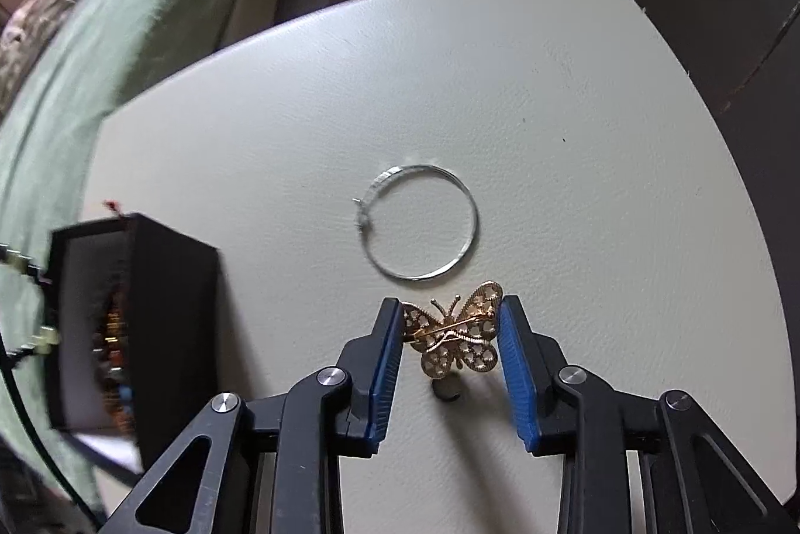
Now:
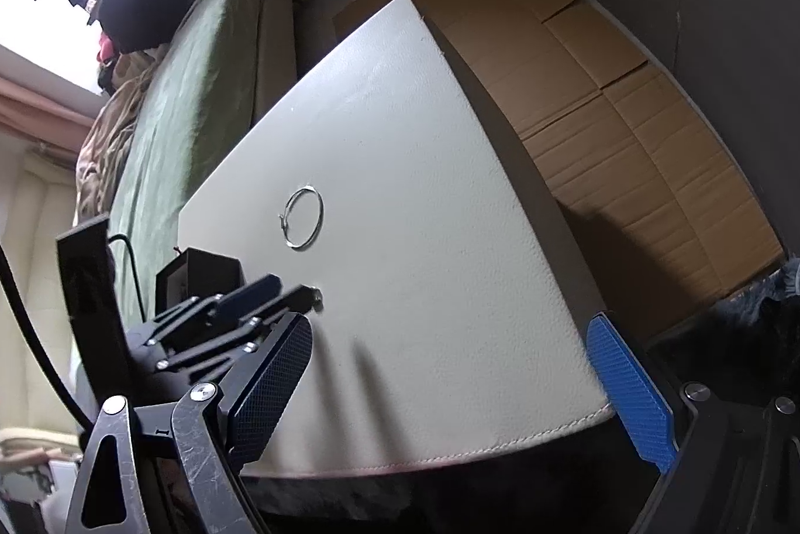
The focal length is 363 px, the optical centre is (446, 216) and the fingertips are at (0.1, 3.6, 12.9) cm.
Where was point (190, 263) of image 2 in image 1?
[137, 239]
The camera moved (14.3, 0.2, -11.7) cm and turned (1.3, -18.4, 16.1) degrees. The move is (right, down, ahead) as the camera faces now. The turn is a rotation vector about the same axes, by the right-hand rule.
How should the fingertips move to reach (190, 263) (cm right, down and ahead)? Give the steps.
Match in image 1: (137, 239)
Lens distortion: too large to triangulate
Estimated depth: about 25.9 cm
Right of the camera: about -22.4 cm
Down from the camera: about 4.1 cm
Offset = (right, down, depth) - fingertips = (-22.4, 4.1, 25.9) - (0.1, 3.6, 12.9) = (-22.5, 0.5, 13.0) cm
If I closed now, would that point be between the fingertips? no
